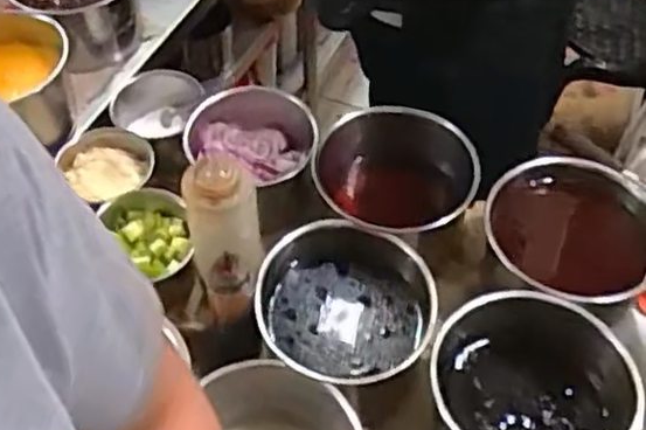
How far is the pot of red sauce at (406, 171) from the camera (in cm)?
90.6
